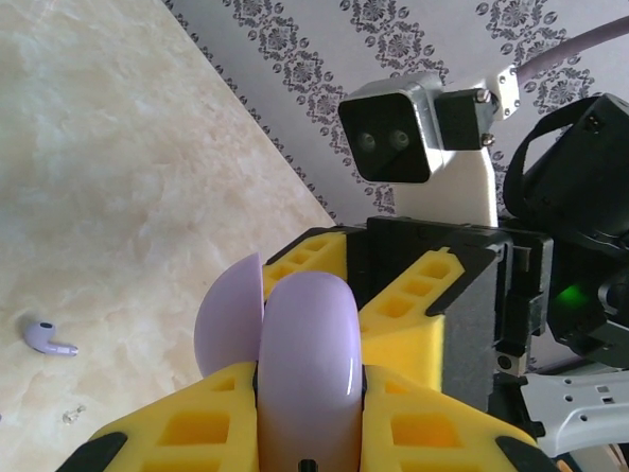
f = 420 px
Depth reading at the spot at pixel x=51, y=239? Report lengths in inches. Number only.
10.9
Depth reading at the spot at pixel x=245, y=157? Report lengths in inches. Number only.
20.6
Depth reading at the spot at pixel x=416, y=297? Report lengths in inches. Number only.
5.4
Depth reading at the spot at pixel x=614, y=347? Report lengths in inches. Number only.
9.3
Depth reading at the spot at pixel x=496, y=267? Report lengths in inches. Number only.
5.7
